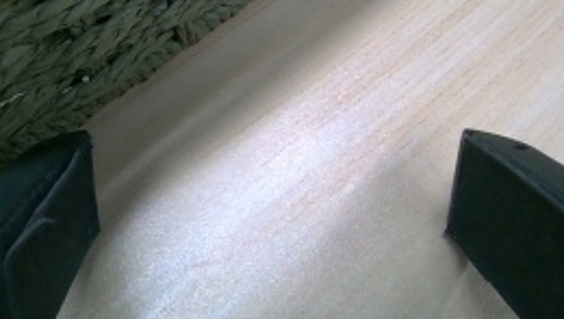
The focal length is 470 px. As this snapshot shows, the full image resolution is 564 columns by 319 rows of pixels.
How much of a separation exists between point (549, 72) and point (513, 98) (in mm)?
15

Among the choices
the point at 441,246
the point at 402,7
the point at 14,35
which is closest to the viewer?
the point at 14,35

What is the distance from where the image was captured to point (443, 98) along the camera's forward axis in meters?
0.12

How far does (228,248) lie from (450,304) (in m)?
0.05

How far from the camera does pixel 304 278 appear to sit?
10.1cm

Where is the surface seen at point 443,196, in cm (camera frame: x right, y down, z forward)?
(3.6, 0.8, 11.3)

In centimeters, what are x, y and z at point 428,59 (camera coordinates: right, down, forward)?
(3.9, -2.7, 12.9)

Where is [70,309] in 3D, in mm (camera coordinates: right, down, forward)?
(-41, 29, 90)

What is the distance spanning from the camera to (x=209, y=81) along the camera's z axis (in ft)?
0.39

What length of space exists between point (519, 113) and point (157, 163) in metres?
0.09

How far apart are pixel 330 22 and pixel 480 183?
65 mm

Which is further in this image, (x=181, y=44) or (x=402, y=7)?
(x=402, y=7)

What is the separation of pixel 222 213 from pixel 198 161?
1.4 cm

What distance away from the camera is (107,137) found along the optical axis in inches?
3.86

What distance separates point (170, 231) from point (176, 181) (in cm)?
1.2

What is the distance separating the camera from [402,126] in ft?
0.39

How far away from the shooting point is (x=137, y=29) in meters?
0.09

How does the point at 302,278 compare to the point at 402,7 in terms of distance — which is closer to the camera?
the point at 302,278

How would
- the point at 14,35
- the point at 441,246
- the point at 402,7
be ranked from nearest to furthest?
the point at 14,35 < the point at 441,246 < the point at 402,7

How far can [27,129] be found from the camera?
0.09 metres

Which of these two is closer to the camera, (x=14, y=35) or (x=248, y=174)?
(x=14, y=35)

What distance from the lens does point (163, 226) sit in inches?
4.03

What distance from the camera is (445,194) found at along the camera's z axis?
11.3cm
